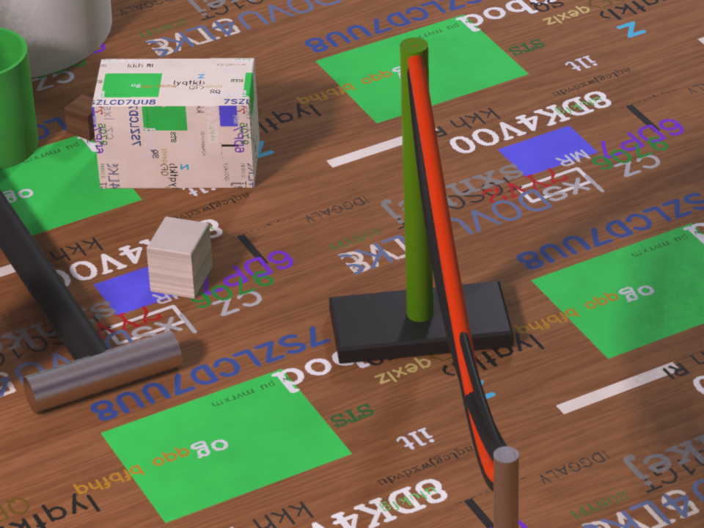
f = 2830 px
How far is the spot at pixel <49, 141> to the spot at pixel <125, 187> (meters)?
Around 0.09 metres.
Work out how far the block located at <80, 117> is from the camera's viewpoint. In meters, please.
Around 2.24 metres.
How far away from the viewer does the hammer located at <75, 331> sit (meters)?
Around 2.01 metres.
